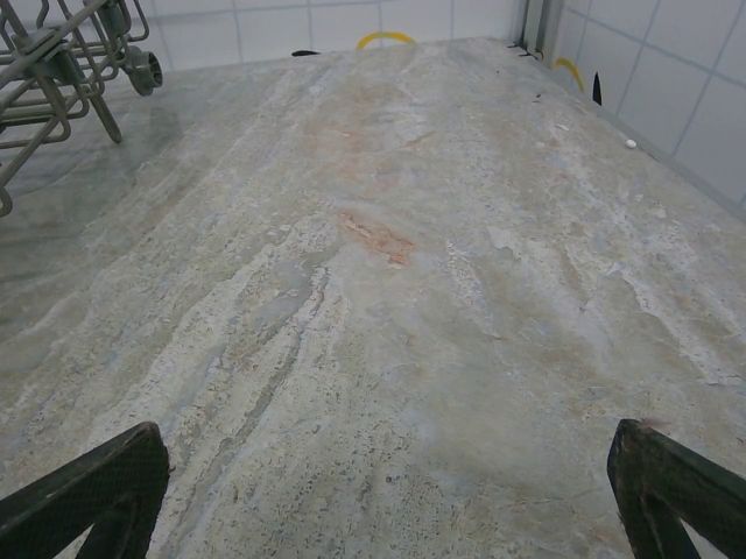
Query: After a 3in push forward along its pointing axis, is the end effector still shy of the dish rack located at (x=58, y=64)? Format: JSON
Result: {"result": true}
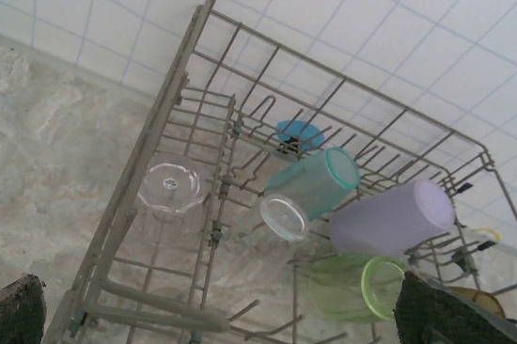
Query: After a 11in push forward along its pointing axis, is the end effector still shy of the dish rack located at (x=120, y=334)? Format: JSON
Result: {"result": false}
